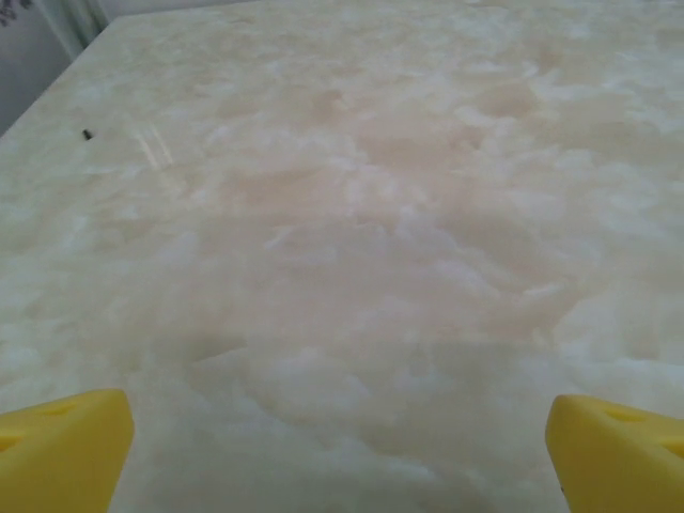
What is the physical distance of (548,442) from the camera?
94mm

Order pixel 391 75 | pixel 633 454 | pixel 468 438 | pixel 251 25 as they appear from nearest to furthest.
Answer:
pixel 633 454 < pixel 468 438 < pixel 391 75 < pixel 251 25

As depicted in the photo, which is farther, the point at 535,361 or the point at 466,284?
the point at 466,284

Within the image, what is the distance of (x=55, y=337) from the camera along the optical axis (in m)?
0.185

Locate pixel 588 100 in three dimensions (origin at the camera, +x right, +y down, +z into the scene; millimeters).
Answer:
(145, -91, 238)

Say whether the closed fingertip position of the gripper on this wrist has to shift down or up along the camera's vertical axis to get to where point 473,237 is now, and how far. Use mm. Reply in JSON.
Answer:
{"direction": "up", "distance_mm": 44}

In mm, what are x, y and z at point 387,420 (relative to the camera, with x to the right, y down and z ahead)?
(18, 55, 144)

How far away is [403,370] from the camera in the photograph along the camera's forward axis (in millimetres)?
154

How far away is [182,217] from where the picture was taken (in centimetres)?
22.3

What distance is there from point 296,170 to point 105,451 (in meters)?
0.176

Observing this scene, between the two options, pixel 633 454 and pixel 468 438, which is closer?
pixel 633 454

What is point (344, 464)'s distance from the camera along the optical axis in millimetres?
137

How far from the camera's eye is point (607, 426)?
7.4 centimetres

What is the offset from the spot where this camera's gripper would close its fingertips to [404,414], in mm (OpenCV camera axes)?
(23, 19, 51)

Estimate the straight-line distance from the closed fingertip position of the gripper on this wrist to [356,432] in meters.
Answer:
0.055

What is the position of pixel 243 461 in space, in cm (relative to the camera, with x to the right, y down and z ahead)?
(-3.1, 6.8, 14.2)

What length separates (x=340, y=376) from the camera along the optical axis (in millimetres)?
156

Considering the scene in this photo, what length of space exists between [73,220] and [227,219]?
92 millimetres

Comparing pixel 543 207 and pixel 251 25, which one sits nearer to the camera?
pixel 543 207

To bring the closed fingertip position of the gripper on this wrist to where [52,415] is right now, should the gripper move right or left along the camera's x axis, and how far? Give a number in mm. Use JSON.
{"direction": "left", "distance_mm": 54}

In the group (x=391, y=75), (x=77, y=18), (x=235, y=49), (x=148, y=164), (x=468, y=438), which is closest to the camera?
(x=468, y=438)

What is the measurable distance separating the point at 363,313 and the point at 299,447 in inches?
2.22

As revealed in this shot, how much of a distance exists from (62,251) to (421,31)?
0.933 feet

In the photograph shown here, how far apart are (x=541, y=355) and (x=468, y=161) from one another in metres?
0.110

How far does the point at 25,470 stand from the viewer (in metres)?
0.064

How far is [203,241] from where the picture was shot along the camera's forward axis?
0.689 feet

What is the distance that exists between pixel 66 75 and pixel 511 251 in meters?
0.381
